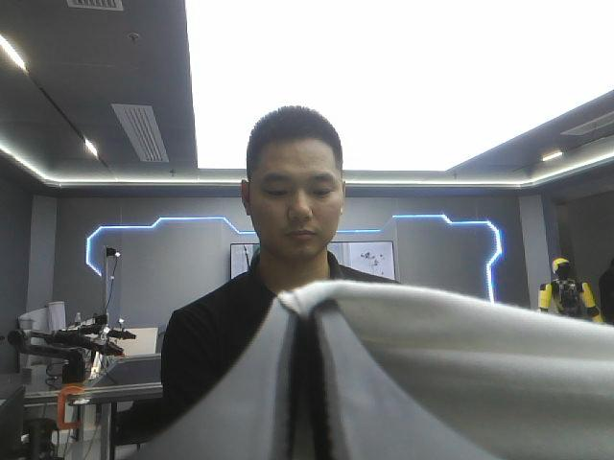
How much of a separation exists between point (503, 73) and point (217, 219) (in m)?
3.16

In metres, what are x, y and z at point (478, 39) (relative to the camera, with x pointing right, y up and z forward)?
(0.906, 0.865, 2.475)

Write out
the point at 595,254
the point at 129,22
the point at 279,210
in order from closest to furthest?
the point at 279,210
the point at 129,22
the point at 595,254

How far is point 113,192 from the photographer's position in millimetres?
5028

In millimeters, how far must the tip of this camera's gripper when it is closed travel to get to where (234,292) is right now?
687

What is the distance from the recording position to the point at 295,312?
10.7 cm

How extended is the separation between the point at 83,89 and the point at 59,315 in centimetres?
259.1

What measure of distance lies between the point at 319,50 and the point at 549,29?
3.760 feet

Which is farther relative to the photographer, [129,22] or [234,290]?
[129,22]

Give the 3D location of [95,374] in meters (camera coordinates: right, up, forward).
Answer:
(-1.035, -0.840, 2.392)

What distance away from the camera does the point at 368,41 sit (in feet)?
8.13

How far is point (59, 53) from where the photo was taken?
8.403ft

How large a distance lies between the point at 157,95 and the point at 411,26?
164.2cm

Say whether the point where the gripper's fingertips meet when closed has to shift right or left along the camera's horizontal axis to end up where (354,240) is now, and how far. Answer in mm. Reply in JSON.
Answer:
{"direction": "right", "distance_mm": 555}

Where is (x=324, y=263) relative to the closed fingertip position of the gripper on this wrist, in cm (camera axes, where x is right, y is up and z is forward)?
(3.4, -6.0, 64.5)

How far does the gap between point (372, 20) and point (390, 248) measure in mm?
3201

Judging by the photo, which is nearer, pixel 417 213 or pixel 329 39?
pixel 329 39

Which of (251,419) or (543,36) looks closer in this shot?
(251,419)

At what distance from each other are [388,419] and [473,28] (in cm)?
262.2

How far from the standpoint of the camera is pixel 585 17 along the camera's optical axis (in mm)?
2285

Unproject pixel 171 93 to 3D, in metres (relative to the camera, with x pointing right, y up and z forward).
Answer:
(-0.841, 0.725, 3.044)

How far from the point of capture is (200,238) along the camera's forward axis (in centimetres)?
492.3

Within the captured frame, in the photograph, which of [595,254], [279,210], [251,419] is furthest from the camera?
[595,254]

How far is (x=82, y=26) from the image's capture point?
7.603 feet

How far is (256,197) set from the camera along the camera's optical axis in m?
0.74

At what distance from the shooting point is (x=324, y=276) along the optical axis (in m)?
0.77

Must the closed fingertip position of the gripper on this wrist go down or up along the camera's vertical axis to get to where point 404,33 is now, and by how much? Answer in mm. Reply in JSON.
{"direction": "up", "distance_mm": 911}
